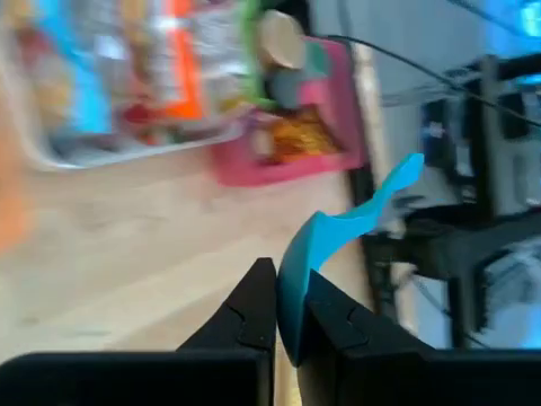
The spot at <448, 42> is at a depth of 3.595m.
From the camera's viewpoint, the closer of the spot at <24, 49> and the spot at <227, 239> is the spot at <24, 49>.
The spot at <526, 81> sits 0.903m from the camera.
